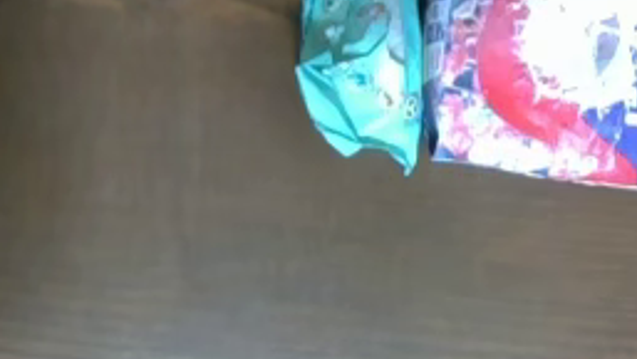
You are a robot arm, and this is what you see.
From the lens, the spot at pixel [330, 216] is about 0.378 meters away.
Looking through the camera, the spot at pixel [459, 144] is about 0.351 meters away.
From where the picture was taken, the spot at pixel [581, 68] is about 0.327 meters away.
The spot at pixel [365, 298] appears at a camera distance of 0.374 meters.
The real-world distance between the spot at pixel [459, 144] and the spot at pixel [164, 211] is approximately 0.136 meters.
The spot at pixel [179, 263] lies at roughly 0.376 meters from the camera.
